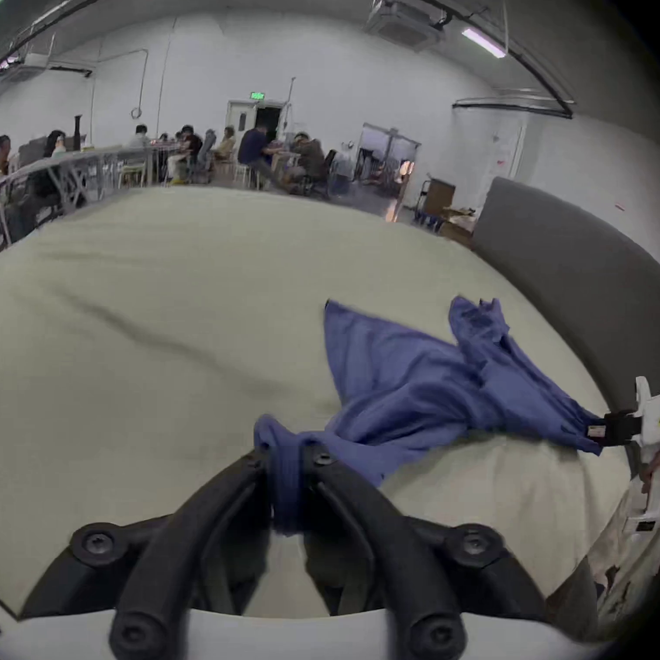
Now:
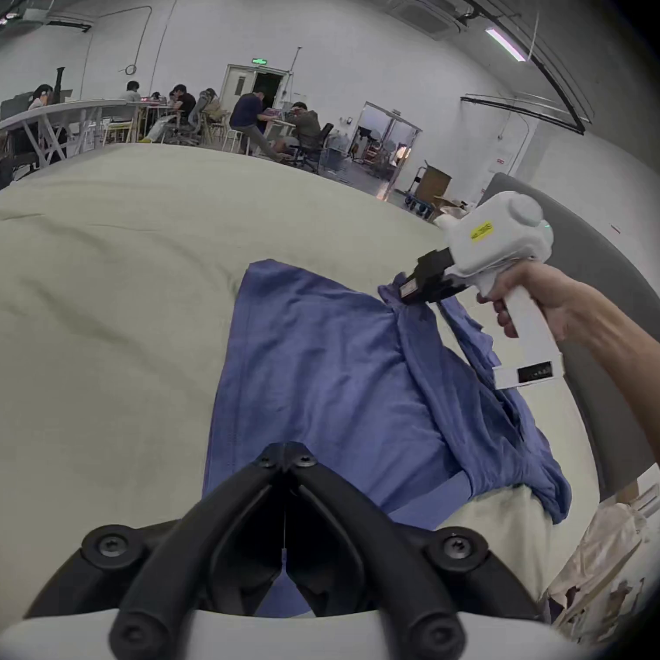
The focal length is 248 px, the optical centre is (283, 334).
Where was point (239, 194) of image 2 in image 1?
[260, 231]
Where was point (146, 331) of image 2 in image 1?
[205, 344]
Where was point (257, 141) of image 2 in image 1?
[266, 174]
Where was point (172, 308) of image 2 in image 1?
[223, 327]
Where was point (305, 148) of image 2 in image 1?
[312, 176]
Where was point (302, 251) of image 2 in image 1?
[320, 276]
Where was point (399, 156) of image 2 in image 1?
[403, 172]
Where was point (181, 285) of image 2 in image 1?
[227, 309]
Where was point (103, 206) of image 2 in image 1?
[145, 247]
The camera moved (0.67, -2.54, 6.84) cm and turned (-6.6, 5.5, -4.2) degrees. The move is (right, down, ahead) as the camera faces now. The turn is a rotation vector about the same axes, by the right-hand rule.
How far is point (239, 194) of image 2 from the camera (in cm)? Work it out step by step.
Same point in image 1: (260, 231)
Lens distortion: too large to triangulate
Depth ≈ 51.0 cm
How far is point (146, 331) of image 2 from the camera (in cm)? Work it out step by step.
Same point in image 1: (205, 344)
Lens distortion: too large to triangulate
Depth ≈ 20.6 cm
